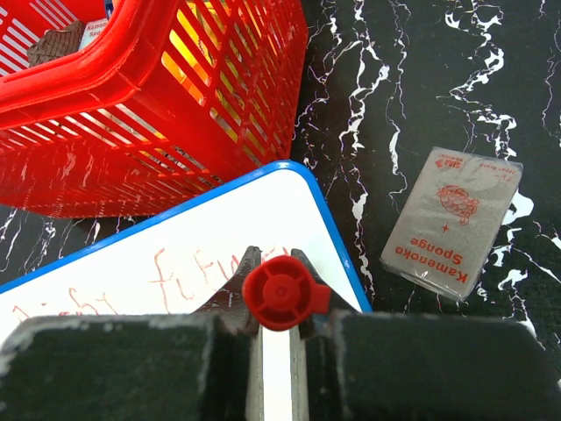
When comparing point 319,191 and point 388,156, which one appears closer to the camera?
point 319,191

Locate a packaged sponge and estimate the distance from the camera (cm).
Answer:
(455,222), 26.4 cm

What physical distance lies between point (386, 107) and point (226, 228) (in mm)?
239

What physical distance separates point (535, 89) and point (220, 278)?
319 millimetres

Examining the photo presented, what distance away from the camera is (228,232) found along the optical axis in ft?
0.716

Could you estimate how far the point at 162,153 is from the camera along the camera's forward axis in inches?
9.78

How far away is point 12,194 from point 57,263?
0.219 meters

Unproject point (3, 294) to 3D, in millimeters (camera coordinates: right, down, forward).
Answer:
(-214, 61, 259)

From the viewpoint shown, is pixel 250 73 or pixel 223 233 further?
pixel 250 73

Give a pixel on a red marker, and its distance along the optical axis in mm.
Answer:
[282,294], 77 mm

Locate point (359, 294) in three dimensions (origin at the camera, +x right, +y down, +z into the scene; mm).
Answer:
(47, 49, 211)

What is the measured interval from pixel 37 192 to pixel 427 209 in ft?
1.317

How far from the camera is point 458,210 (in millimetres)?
266

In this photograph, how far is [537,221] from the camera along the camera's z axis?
10.44 inches

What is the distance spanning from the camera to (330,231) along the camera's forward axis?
20.6 cm

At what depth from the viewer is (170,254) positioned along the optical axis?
8.99 inches

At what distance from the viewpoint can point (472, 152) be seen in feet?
1.007

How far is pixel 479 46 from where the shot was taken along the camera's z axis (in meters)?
0.345
